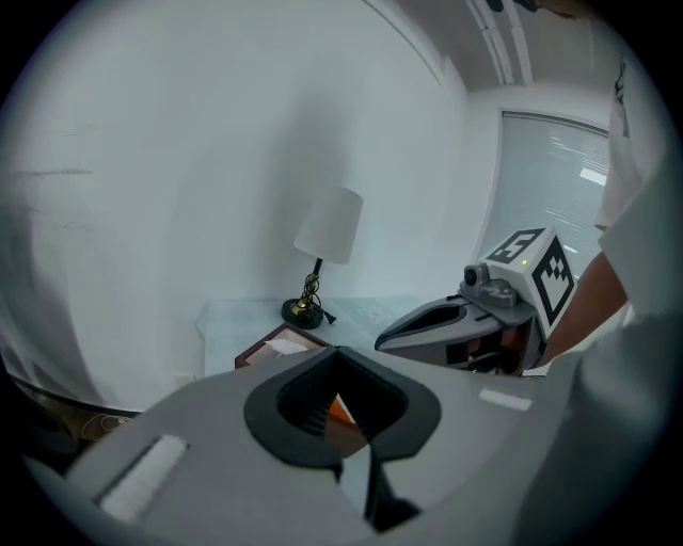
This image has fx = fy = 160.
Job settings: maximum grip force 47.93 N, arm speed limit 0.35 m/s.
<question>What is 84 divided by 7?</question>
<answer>12</answer>
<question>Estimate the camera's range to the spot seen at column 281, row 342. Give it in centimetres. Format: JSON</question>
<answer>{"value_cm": 17.9}</answer>
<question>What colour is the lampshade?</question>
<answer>White</answer>
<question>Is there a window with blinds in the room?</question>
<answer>Yes, there is a window with blinds on the right.</answer>
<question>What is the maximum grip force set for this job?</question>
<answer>47.93 N</answer>
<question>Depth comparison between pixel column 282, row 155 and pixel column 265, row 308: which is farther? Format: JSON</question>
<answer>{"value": "pixel column 265, row 308"}</answer>
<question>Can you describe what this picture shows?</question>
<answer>A wide-angle view from a gripper shows a lamp on a covered table against a white wall, with a second gripper bearing black-and-white markers held by a person on the right.</answer>
